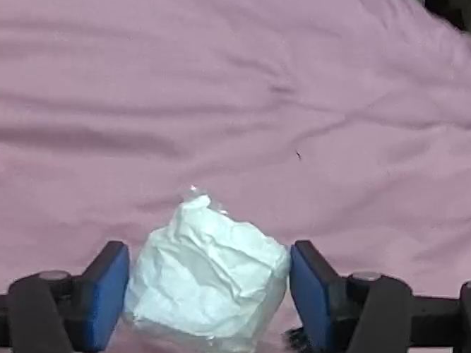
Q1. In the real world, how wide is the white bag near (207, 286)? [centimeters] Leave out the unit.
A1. 3.9

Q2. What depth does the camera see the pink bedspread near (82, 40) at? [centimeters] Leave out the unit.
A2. 34.8

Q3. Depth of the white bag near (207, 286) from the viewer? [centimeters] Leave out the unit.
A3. 13.3

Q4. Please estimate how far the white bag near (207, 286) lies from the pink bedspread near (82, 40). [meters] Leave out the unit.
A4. 0.253

